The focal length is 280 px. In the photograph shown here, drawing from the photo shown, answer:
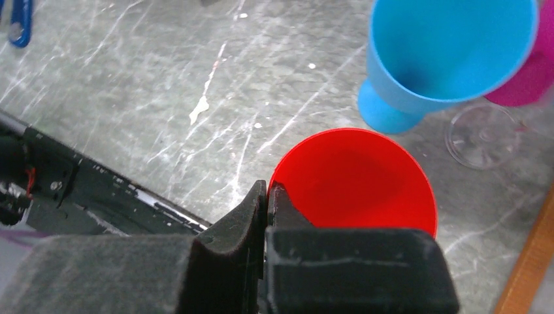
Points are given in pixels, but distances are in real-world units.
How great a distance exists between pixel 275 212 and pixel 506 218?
0.29m

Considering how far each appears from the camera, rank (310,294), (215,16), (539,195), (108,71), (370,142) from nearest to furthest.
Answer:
(310,294), (370,142), (539,195), (215,16), (108,71)

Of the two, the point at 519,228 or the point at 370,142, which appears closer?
the point at 370,142

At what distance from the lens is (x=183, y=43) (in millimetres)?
372

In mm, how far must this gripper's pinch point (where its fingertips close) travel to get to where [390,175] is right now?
66

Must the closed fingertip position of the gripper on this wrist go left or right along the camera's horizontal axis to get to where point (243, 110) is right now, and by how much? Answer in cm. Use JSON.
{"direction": "left", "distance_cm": 4.2}

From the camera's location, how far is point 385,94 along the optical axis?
0.19 meters

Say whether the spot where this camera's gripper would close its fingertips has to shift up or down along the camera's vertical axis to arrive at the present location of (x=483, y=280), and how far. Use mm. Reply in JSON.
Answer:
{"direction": "down", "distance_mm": 106}

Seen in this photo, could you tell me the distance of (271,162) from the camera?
1.104 ft

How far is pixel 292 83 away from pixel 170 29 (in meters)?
0.19

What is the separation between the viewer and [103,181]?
38.7 centimetres

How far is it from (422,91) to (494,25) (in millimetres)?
82

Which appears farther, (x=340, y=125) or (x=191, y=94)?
(x=191, y=94)

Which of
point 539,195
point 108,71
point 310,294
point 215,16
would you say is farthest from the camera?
point 108,71

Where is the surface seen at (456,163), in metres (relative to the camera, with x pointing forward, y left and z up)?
(0.292, -0.182, -0.009)

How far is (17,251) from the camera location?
40.9cm

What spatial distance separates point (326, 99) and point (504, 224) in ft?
0.73

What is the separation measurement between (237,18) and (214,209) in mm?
241

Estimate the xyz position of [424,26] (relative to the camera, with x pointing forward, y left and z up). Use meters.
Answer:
(0.204, -0.104, 0.094)

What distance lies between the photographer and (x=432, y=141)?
299mm

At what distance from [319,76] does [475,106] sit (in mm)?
167

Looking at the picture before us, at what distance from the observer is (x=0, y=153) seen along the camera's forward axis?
0.37 meters

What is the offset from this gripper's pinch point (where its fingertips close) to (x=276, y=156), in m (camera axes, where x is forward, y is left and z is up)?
(0.186, 0.001, 0.018)

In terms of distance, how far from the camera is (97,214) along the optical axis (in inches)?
15.11

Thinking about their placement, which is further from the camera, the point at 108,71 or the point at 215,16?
the point at 108,71

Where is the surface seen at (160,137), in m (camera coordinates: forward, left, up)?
(0.372, 0.160, 0.024)

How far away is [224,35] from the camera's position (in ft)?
1.18
